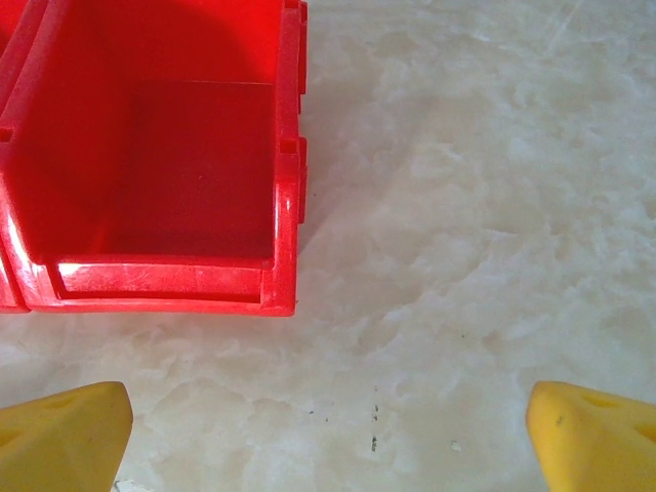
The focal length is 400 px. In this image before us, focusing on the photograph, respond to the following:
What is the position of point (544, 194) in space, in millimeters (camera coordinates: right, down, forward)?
(141, -36, 260)

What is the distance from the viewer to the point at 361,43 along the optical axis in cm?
30.5

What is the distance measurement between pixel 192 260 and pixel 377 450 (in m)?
0.125

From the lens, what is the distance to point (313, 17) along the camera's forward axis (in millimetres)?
313

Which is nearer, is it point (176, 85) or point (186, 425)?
point (186, 425)

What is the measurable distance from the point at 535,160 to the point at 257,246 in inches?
7.64

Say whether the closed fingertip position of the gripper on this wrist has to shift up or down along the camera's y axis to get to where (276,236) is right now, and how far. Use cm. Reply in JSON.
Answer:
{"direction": "up", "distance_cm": 4.1}

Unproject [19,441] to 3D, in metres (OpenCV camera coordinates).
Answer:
(-0.050, 0.031, 0.065)

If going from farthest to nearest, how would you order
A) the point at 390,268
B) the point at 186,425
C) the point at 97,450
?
1. the point at 390,268
2. the point at 186,425
3. the point at 97,450

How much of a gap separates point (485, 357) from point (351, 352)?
72mm

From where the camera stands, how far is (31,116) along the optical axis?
165 millimetres

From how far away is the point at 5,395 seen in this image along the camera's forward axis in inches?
7.57

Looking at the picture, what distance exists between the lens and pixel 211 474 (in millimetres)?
185

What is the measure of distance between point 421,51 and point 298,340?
0.237 m

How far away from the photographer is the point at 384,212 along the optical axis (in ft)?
0.810

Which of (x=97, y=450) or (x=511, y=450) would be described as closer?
(x=97, y=450)

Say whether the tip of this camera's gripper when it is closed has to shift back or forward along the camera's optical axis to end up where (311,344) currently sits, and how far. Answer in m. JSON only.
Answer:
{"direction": "forward", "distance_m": 0.119}

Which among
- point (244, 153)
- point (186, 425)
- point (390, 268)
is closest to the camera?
point (186, 425)

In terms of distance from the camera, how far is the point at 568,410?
80 millimetres

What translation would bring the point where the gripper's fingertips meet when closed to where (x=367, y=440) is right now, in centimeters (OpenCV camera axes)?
(1.8, 5.7, 10.1)

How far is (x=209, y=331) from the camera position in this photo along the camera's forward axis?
211mm

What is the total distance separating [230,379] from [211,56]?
197 millimetres

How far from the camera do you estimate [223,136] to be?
25.7 cm

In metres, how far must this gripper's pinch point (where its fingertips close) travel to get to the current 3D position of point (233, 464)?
0.122

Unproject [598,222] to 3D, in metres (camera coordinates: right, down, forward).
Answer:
(0.172, -0.017, 0.254)

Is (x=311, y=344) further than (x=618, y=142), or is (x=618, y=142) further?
(x=618, y=142)
